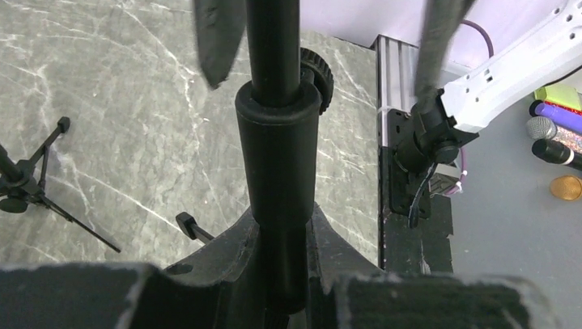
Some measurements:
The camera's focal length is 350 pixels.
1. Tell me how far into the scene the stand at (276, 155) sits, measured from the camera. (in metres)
Looks like 0.077 m.
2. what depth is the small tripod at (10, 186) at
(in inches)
13.6 in.
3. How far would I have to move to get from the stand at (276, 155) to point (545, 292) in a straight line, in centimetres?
65.9 cm
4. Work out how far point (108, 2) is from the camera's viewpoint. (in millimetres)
I'd estimate 573 mm.
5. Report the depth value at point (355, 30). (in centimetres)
I'd say 71.7 cm.
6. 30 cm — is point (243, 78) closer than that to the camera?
no
